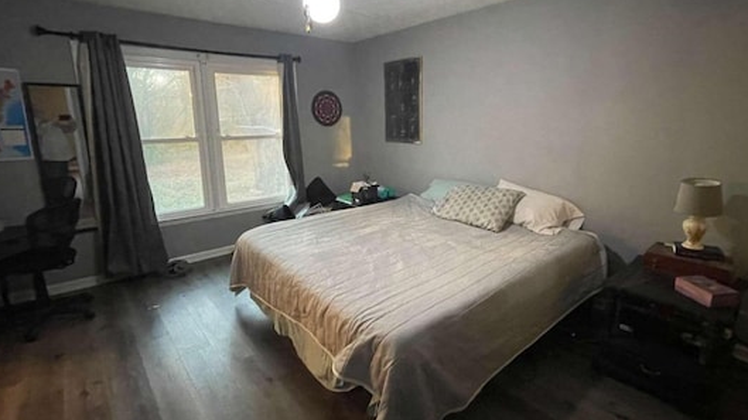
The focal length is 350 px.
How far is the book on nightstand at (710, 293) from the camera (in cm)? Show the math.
Edges: (674, 279), (737, 303)
Physical size ≈ 33.2 cm
Size in pixels = √((737 - 674)² + (303 - 279)²) = 67 px
Distance from the camera = focal length · physical size / size in pixels = 350 · 33.2 / 67 = 173.4 cm
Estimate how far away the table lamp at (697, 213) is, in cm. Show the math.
Edges: (698, 177), (698, 251)
Physical size ≈ 39.4 cm
Size in pixels = 251 - 177 = 74 px
Distance from the camera = focal length · physical size / size in pixels = 350 · 39.4 / 74 = 186.4 cm
